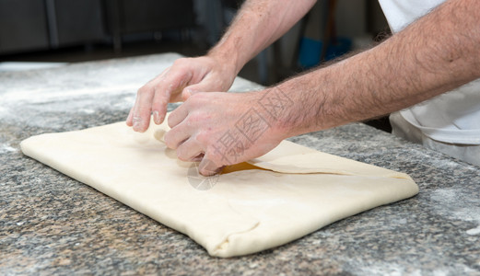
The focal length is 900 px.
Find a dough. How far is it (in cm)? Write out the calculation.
Pixel: (231, 194)
Opposite edges: (24, 153), (414, 194)
Span in pixels = √((414 − 24)² + (194 − 153)²) = 392 px
Actual span ≈ 48.0 cm
Depth = focal length × actual span ÷ span in pixels = 900 × 48.0 ÷ 392 = 110.2 cm
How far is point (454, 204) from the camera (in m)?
1.062
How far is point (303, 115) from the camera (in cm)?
109.6
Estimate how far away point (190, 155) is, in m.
1.158
